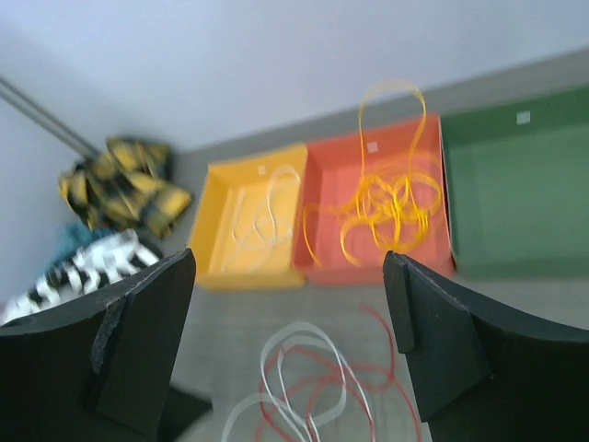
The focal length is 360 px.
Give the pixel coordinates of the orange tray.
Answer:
(323, 261)

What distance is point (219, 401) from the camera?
17.97 inches

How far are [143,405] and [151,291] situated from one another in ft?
0.106

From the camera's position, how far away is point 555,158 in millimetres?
420

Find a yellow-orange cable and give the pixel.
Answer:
(386,207)

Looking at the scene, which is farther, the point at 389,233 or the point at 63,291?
the point at 63,291

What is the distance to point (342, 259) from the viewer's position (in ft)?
1.570

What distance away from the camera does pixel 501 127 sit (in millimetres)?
446

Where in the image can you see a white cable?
[267,216]

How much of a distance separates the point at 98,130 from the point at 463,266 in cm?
76.0

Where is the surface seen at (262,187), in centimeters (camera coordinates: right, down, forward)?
(-5.7, -5.7, 61.7)

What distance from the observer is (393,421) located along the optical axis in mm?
361

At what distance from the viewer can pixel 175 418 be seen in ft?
1.033

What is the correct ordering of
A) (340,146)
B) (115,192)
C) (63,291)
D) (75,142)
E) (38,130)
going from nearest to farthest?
(340,146) → (63,291) → (115,192) → (38,130) → (75,142)

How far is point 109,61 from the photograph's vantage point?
0.609 meters

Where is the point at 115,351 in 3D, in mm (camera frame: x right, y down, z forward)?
(-44, 32, 87)

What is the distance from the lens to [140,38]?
56.1 cm

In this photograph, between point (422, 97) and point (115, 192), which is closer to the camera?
point (422, 97)

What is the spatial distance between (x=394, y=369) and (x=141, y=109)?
637 millimetres

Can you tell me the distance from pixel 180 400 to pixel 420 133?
0.415m
